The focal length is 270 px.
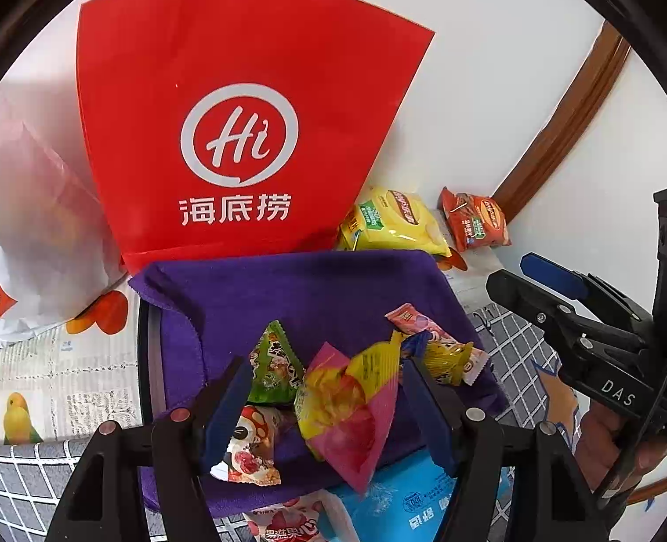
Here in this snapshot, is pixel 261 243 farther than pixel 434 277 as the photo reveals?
No

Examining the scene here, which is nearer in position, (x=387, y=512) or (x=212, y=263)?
(x=387, y=512)

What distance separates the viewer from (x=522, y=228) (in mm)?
519

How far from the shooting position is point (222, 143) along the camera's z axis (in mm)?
162

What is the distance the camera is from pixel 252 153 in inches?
6.97

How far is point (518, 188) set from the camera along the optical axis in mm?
480

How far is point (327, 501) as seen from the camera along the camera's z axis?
14.8 centimetres

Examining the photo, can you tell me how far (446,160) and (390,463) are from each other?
43.9 centimetres

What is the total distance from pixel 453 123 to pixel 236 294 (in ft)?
1.256

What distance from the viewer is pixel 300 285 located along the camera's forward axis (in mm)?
283

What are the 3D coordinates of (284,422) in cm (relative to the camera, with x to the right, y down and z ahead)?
(-3.8, 11.7, 18.4)

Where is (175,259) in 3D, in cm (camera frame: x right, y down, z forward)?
(-14.6, -1.3, 22.1)

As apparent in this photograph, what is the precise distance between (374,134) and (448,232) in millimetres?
331

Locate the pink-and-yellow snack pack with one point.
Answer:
(350, 408)

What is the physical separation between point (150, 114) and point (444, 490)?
1.074 feet

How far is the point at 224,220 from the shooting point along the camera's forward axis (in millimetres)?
215

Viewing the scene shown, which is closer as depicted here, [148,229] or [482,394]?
[148,229]

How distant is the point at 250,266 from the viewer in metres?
0.252
